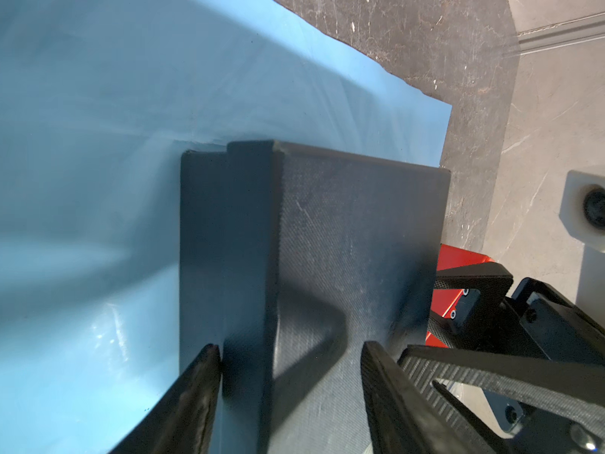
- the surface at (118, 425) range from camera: 113 mm
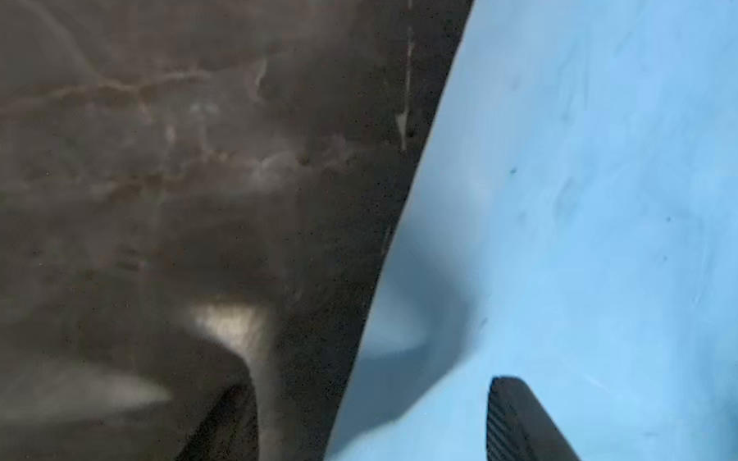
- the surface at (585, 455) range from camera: 153 mm
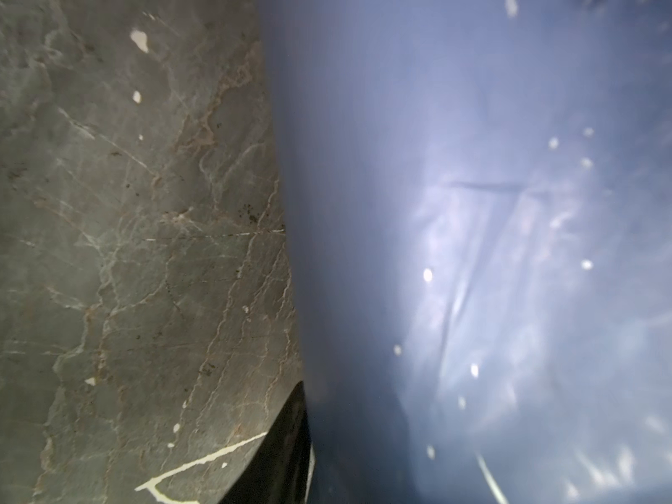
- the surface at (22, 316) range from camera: 104 mm
